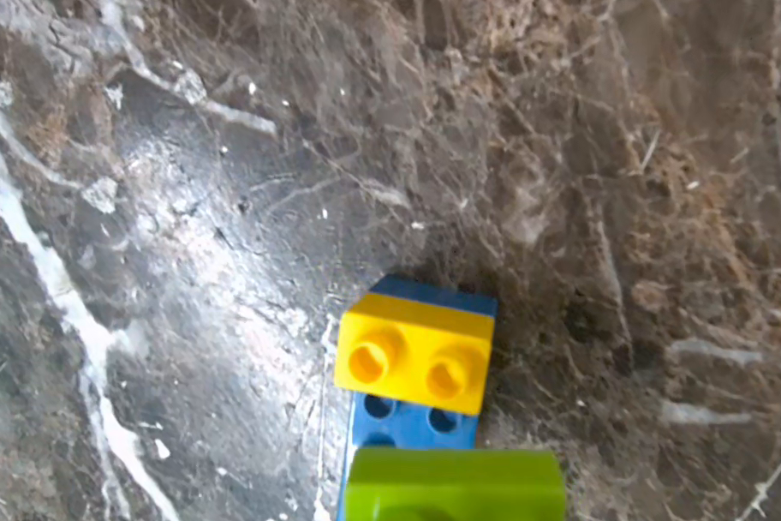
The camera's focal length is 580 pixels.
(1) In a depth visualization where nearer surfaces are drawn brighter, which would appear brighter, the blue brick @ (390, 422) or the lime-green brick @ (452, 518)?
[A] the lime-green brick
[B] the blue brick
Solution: A
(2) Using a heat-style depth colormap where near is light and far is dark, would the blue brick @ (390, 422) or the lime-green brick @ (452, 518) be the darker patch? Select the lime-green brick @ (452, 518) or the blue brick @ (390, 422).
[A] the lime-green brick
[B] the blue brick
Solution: B
